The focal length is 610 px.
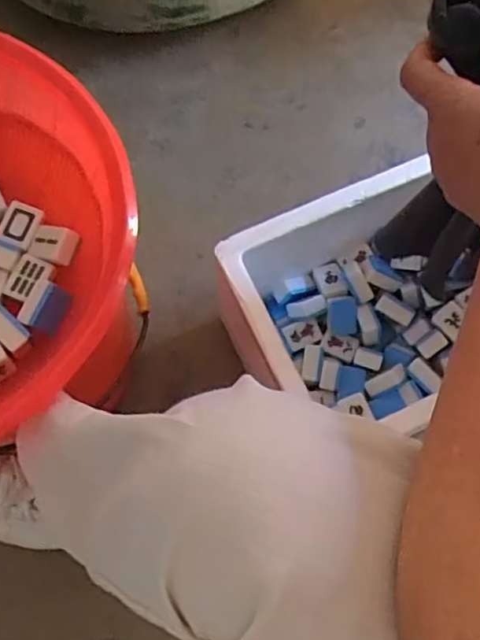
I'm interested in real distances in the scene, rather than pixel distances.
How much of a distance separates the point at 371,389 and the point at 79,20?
2.128ft

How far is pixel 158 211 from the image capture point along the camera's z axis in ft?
2.630

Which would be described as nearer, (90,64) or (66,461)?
(66,461)

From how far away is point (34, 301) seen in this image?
0.504m

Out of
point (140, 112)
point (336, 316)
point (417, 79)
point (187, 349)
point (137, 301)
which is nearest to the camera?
point (417, 79)

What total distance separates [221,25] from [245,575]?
79.5 centimetres

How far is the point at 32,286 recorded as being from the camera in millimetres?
518

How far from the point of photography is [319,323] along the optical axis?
27.09 inches

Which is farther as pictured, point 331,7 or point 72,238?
point 331,7

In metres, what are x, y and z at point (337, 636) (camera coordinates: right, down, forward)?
(0.038, 0.125, 0.243)

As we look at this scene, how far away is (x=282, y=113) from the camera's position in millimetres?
865

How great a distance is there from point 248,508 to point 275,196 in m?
0.640

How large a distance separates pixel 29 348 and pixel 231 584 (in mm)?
319

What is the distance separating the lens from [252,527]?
0.821 ft

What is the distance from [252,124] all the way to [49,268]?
453mm

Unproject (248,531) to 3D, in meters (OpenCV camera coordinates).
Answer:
(0.003, 0.086, 0.250)

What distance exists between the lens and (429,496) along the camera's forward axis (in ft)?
0.819

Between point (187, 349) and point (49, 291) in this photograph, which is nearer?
point (49, 291)

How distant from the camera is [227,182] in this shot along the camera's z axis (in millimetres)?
830

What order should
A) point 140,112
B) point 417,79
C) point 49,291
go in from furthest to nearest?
1. point 140,112
2. point 49,291
3. point 417,79

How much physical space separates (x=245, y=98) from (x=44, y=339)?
511 mm

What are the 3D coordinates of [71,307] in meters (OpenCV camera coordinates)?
(-0.145, -0.011, 0.526)

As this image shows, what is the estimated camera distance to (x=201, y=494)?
0.260 metres
